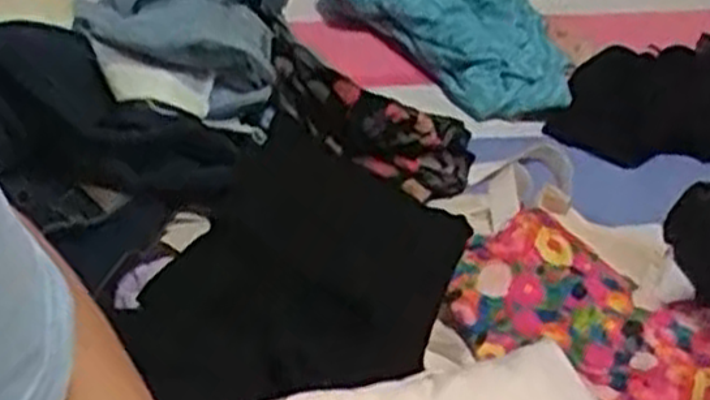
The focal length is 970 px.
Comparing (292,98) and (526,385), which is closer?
(526,385)

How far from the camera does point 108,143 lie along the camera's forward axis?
2.183ft

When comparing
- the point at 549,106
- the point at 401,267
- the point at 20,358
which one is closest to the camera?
the point at 20,358

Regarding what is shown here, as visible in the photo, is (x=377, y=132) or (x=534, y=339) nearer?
(x=534, y=339)

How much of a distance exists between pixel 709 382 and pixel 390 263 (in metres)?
0.24

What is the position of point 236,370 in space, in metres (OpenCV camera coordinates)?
(-0.078, 0.112, 0.651)

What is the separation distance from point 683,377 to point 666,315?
4.7 centimetres

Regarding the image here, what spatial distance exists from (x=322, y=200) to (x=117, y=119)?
167 millimetres

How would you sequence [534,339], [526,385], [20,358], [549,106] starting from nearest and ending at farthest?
[20,358], [526,385], [534,339], [549,106]

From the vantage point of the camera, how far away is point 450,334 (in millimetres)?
693

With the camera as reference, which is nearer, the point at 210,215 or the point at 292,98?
the point at 210,215

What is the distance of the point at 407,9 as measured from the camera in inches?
35.02

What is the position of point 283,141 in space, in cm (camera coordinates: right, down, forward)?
(-5.6, -4.6, 76.3)

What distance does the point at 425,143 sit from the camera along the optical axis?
76.7 centimetres

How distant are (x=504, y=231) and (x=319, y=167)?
15.2 centimetres

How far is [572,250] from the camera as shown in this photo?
72.2 centimetres

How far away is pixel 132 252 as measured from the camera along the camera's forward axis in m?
0.68

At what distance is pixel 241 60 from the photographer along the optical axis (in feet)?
2.43

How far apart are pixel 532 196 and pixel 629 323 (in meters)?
0.14

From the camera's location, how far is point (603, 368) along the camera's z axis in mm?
661

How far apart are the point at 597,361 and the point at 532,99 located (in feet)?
0.92

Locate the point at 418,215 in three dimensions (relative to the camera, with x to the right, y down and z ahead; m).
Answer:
(0.049, 0.012, 0.742)

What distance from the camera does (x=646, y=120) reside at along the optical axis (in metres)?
0.83
